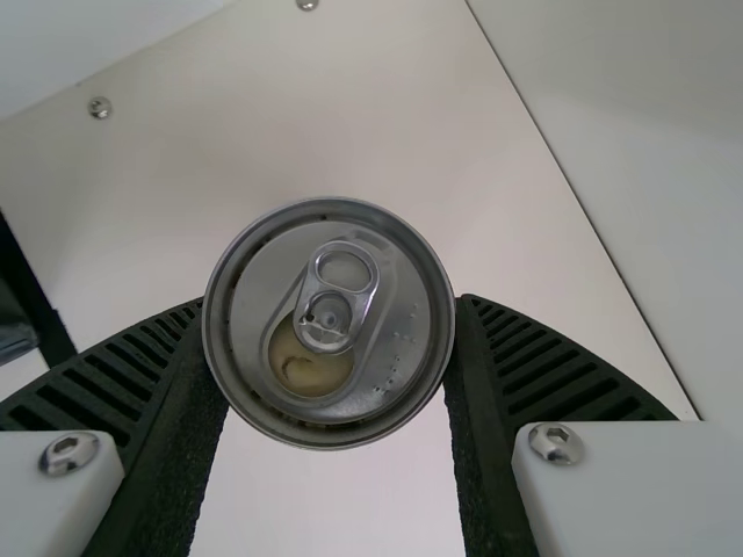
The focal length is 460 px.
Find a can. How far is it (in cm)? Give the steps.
Pixel: (329, 310)
Edges: (202, 319), (452, 328)
Apparent size = √((452 - 202)² + (328 - 319)²) = 250 px
Physical size ≈ 5.3 cm
Distance from the camera = focal length · physical size / apparent size = 460 · 5.3 / 250 = 9.8 cm
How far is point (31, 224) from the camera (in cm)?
26.1
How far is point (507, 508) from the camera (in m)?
0.060
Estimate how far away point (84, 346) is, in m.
0.259
